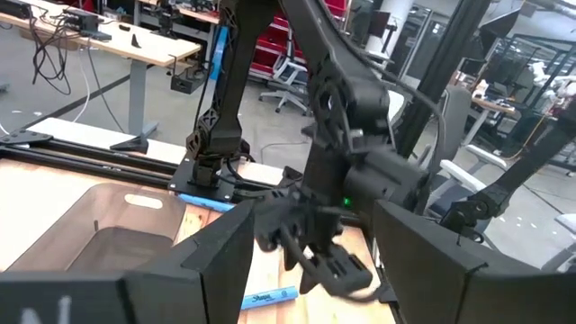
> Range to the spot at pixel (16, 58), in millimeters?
2852mm.
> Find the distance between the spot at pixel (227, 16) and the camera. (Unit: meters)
0.43m.
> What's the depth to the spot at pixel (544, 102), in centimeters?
432cm.
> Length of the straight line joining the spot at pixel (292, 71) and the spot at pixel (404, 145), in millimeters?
3480mm.
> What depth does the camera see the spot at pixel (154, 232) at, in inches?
19in.
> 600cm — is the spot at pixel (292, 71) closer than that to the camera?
Yes.
